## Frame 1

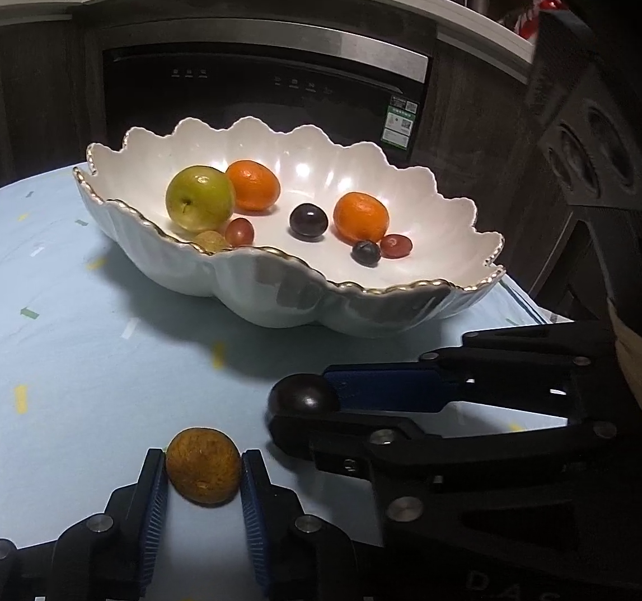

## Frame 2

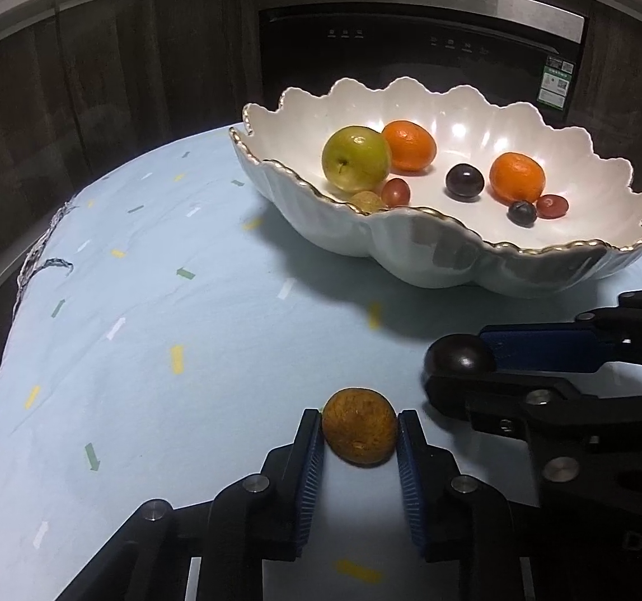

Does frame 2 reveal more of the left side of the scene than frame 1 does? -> yes
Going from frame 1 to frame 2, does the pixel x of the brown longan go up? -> yes
